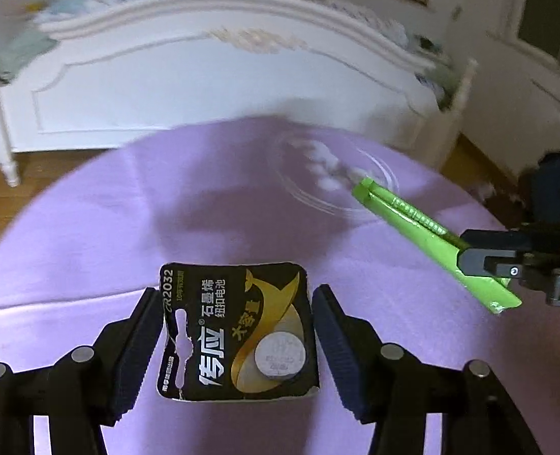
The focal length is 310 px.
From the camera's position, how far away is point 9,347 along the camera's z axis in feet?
0.391

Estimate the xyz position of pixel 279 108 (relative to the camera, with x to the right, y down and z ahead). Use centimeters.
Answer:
(0.6, -41.1, 103.4)

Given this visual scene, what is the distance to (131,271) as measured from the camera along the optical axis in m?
0.189

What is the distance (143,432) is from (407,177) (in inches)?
14.41

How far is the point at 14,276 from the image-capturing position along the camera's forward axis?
0.152 metres

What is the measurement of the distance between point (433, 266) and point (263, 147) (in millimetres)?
215

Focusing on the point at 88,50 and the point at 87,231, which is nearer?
the point at 87,231

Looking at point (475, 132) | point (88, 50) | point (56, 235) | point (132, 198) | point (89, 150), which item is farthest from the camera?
point (475, 132)

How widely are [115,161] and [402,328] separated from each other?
283mm

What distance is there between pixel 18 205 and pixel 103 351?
1193 millimetres

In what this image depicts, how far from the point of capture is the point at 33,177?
962 mm

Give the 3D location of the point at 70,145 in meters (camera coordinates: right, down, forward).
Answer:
(-0.740, -0.294, 0.909)

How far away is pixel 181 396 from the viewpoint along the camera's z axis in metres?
0.097

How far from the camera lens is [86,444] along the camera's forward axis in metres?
0.040

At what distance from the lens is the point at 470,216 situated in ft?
1.086

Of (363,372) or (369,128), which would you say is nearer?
(363,372)

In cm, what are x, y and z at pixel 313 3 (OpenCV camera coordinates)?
(12.3, -65.0, 74.4)

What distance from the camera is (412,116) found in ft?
3.803

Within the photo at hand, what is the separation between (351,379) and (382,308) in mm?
152

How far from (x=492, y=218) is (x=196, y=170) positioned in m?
0.370

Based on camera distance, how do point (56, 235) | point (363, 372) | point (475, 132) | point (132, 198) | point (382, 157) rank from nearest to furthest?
point (363, 372) < point (56, 235) < point (132, 198) < point (382, 157) < point (475, 132)

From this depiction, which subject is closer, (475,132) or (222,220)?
(222,220)

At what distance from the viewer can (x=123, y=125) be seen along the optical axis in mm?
928
